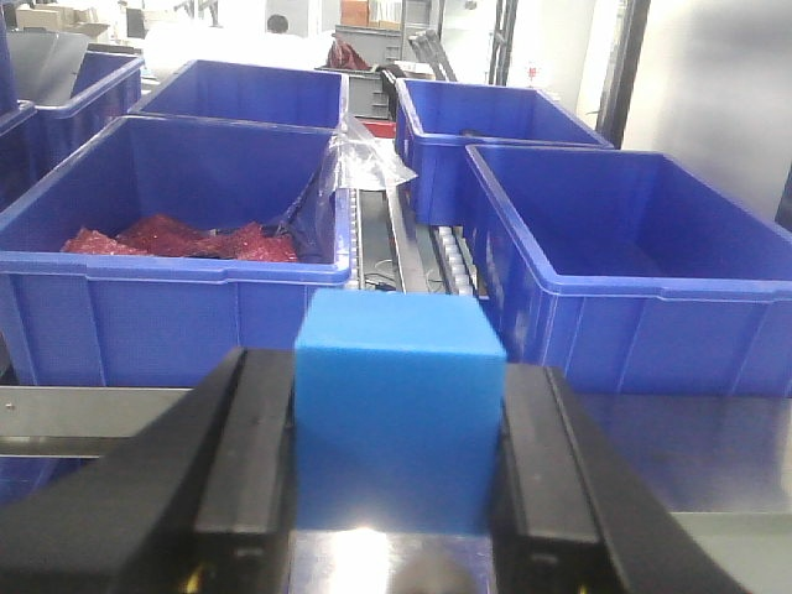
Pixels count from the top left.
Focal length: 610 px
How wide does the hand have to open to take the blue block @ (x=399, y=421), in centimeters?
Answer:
3.3 centimeters
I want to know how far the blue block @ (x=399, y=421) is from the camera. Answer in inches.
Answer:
3.8 inches
